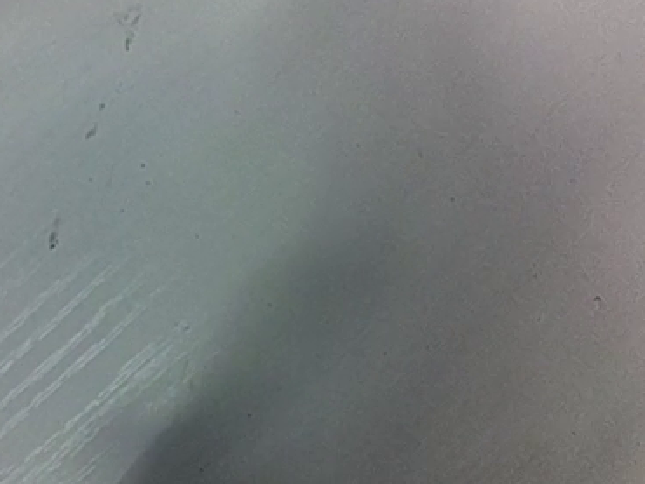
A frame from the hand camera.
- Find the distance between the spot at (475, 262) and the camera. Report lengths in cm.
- 10.2 centimeters
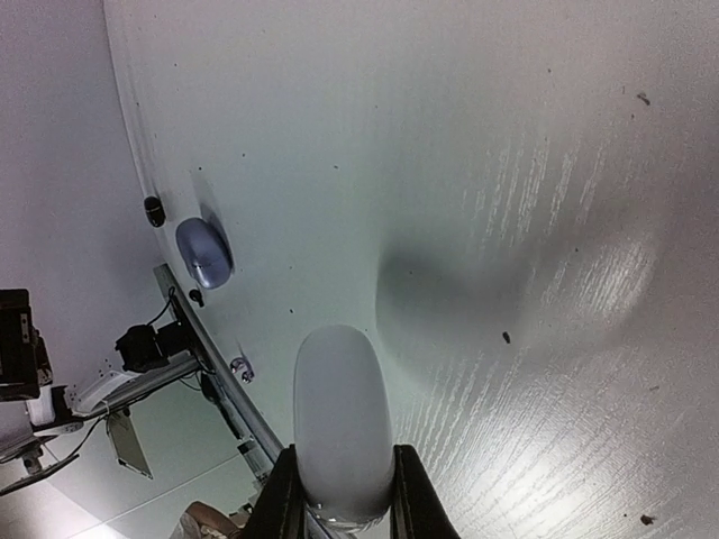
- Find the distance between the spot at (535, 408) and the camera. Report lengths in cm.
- 8.2 centimeters
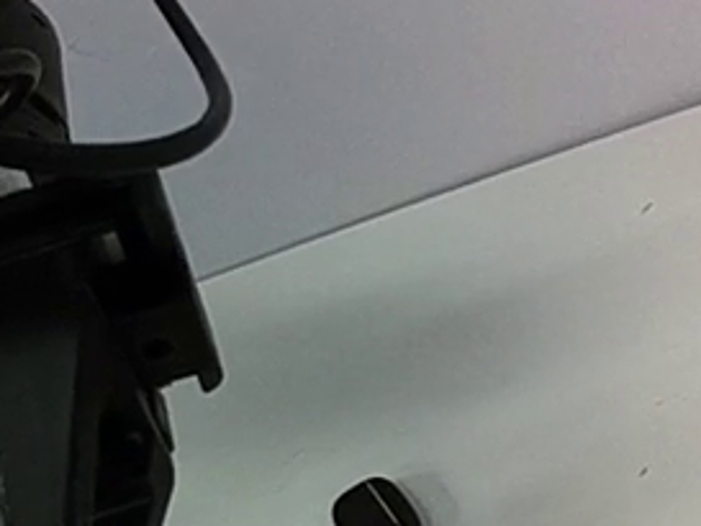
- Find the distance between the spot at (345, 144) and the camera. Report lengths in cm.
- 66.3 centimeters
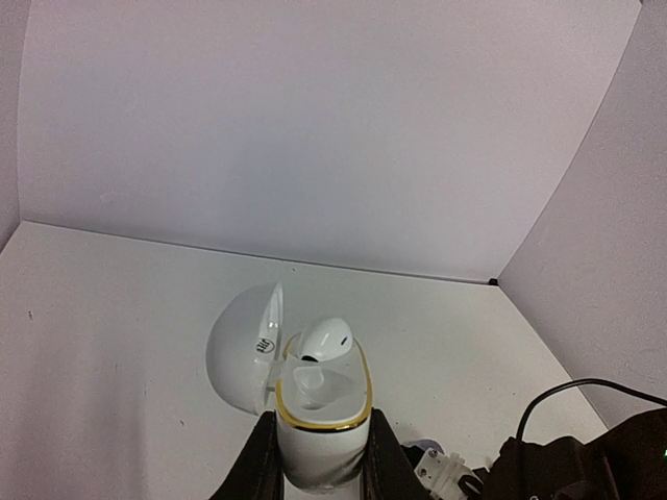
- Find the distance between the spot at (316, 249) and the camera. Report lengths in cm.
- 68.5 centimeters
